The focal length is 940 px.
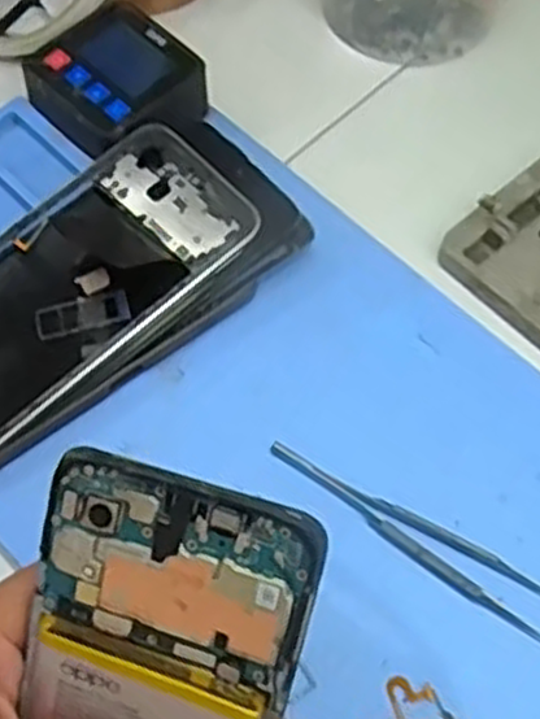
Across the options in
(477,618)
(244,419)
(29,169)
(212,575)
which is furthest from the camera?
(29,169)

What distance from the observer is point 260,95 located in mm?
494

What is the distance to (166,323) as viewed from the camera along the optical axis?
401mm

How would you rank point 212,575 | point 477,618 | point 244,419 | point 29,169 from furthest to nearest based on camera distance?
point 29,169 > point 244,419 > point 477,618 > point 212,575

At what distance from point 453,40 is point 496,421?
0.752ft

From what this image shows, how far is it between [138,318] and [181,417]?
4.6 cm

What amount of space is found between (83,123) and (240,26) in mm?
134

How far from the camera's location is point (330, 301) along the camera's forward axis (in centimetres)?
42.9

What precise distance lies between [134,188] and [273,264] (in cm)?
7.0

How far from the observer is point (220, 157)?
43.0cm

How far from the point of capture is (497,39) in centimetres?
52.6

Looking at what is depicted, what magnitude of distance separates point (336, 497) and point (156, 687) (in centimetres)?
15.4

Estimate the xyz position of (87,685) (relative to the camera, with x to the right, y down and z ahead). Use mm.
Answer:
(-49, 88, 248)

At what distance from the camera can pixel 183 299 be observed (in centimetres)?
40.1

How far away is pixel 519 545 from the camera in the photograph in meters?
0.381

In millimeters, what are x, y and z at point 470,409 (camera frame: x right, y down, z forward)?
(86, 22, 411)

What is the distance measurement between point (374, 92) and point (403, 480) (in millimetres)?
221

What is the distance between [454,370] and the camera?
41.9 centimetres

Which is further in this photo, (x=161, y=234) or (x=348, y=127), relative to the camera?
(x=348, y=127)

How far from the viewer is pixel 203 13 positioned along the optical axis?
52.6cm

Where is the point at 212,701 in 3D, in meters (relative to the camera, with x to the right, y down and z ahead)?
(-0.015, 0.089, 0.240)

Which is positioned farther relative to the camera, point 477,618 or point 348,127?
point 348,127

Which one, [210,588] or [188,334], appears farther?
[188,334]
